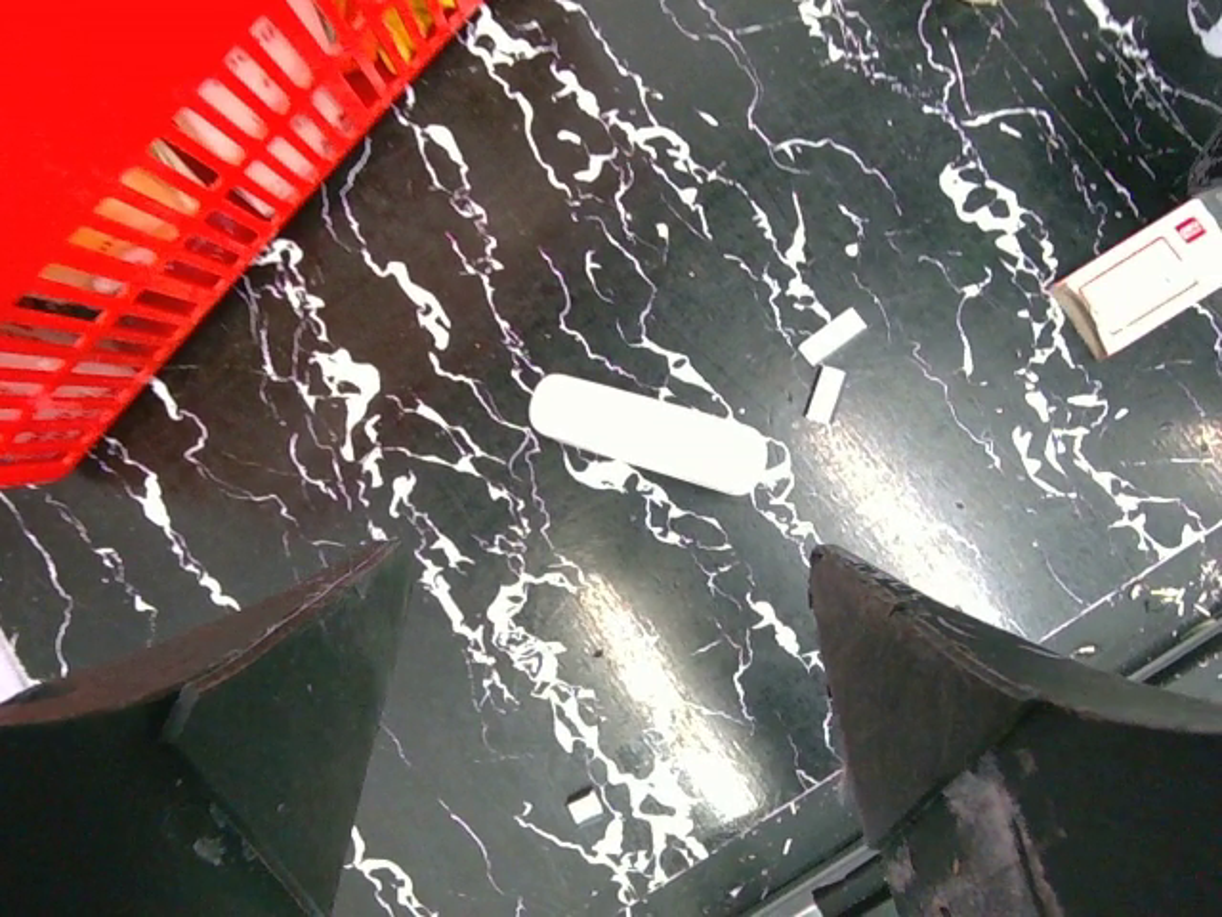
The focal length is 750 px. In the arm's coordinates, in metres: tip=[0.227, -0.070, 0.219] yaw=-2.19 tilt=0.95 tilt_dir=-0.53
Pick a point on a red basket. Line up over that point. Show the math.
Red basket: at (172, 132)
Spot straight below the gripper: (663, 541)
Offset right in the picture ≈ -0.181 m
Offset up in the picture ≈ 0.154 m
Picture right, in the arm's axes = (cos(yaw), sin(yaw)) = (cos(-2.19), sin(-2.19)) = (-0.580, -0.814)
Picture up, in the arm's axes = (-sin(yaw), cos(yaw)) = (0.814, -0.580)
Move = offset right × picture right + offset up × picture up = -0.181 × (-0.580, -0.814) + 0.154 × (0.814, -0.580) = (0.230, 0.058) m
Goal = tip + move = (0.227, -0.070) + (0.230, 0.058) = (0.457, -0.012) m
Length of the move = √(0.230² + 0.058²) = 0.237 m
Already lined up (within 0.02 m)? 0.237 ≥ 0.02, so no
